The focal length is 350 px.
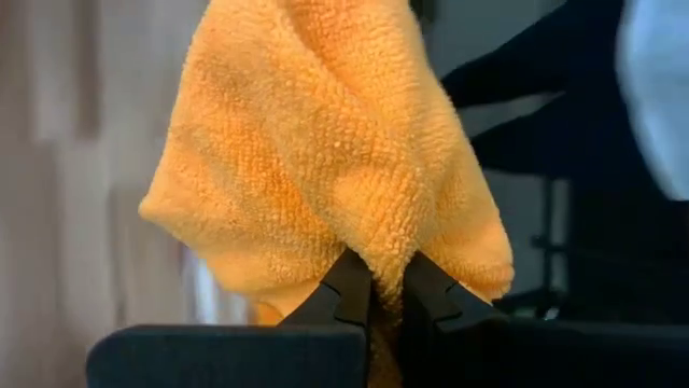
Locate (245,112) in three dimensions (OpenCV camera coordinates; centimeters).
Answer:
(-2.9, -2.4, 9.9)

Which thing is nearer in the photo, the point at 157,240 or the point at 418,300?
the point at 418,300

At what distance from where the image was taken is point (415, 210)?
0.09 metres

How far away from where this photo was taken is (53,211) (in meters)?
0.29

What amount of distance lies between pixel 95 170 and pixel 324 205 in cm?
29.8

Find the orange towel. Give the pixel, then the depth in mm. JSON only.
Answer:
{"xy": [335, 151], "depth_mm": 89}

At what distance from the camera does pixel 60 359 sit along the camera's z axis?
290 mm

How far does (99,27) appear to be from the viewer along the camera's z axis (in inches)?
11.82

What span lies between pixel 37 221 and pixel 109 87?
126mm

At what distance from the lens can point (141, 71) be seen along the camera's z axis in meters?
0.32

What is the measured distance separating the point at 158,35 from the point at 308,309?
1.155 ft

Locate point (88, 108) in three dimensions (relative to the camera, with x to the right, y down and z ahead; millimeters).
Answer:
(-223, -76, 298)

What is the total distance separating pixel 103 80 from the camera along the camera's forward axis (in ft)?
0.99

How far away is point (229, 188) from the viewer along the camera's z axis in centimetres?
10.4

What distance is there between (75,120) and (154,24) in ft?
0.36

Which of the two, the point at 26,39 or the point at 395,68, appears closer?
the point at 395,68

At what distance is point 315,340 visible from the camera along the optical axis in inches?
1.37

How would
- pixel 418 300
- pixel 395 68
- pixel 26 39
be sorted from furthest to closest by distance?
1. pixel 26 39
2. pixel 395 68
3. pixel 418 300
